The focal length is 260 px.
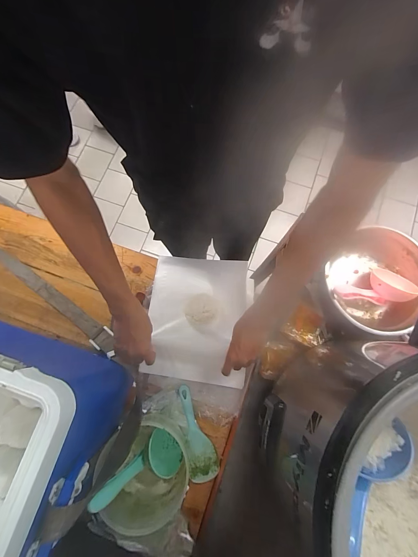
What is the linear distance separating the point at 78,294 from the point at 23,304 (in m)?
0.14

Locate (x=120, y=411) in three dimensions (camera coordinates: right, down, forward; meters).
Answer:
(-0.196, 0.297, 0.576)

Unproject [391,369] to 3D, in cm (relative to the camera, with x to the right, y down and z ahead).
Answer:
(19.8, 9.9, 28.0)

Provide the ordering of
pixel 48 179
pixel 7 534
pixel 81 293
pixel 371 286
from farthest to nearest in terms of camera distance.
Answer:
pixel 81 293 > pixel 371 286 > pixel 48 179 > pixel 7 534

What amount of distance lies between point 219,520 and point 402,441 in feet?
1.24

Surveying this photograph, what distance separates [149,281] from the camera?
665mm

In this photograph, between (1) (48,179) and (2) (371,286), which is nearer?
(1) (48,179)

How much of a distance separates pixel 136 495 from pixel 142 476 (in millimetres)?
37

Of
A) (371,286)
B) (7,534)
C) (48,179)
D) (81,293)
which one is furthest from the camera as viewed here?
(81,293)

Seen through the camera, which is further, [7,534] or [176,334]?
[176,334]

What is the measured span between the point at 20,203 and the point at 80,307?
1.17m

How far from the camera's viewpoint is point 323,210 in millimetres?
386

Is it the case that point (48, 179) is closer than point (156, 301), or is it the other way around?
point (48, 179)

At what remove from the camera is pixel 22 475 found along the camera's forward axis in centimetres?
27.1

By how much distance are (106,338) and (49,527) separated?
349mm

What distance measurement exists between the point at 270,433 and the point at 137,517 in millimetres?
311

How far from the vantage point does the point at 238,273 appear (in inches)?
24.37

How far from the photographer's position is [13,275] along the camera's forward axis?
669 mm

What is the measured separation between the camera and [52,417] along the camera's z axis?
28.2cm

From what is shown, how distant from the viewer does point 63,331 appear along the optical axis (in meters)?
0.64

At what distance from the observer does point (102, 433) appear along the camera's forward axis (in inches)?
21.87

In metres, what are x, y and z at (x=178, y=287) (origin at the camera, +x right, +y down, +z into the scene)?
(-0.077, 0.022, 0.649)

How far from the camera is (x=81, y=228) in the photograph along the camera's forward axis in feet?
1.32
